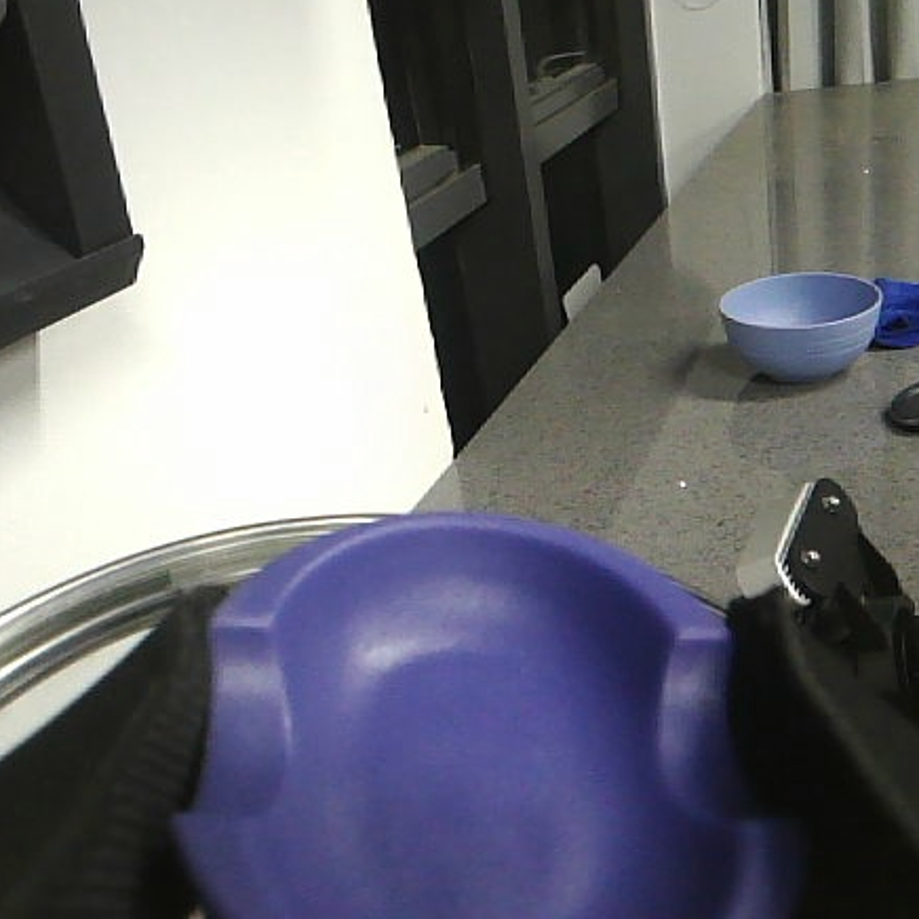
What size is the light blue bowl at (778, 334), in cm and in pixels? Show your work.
Real size ~ 12.8 cm
Edges: (726, 326), (875, 326)
Apparent size = 875 - 726 = 149 px
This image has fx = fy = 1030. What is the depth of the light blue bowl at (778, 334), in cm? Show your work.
Distance = focal length * real size / apparent size = 1030 * 12.8 / 149 = 88.5 cm
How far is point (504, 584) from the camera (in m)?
0.112
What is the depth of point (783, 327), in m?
0.906
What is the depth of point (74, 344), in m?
0.527
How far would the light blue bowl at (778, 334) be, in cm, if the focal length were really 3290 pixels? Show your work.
Distance = focal length * real size / apparent size = 3290 * 12.8 / 149 = 282.6 cm
